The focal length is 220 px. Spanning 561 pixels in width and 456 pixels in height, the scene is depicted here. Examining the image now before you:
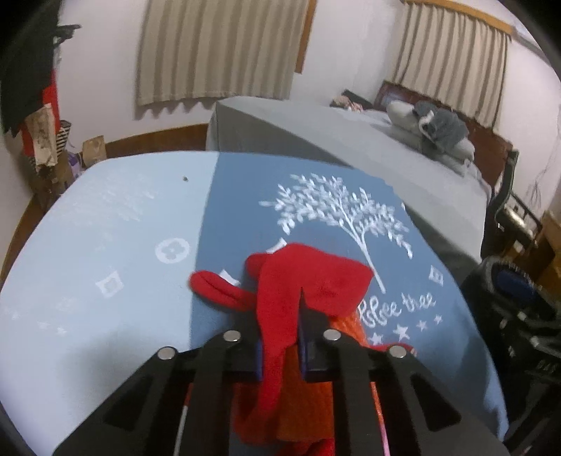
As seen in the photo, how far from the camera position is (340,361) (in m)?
0.061

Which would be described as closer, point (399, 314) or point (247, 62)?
point (399, 314)

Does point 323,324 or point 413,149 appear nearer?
point 323,324

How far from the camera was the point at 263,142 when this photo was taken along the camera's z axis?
987mm

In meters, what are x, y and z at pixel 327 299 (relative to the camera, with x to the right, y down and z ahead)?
(0.031, 0.040, 0.137)

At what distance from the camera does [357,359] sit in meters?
0.061

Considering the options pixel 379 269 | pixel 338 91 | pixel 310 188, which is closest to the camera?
pixel 379 269

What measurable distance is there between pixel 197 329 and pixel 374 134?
1.396 m

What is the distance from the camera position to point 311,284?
13.9 centimetres

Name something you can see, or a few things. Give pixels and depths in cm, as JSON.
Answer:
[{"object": "blue tablecloth", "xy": [140, 281], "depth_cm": 14.8}, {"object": "red cloth", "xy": [309, 281], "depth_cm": 14.0}]

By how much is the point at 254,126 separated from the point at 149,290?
108.3 centimetres

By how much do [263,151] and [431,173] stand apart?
0.818m

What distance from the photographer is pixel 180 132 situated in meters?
1.639

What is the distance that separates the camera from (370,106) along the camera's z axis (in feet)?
7.354

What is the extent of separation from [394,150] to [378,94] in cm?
196.5

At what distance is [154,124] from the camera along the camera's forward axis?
4.814 feet

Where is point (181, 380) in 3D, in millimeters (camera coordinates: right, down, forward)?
(-34, 49, 56)

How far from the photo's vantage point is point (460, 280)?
415 millimetres
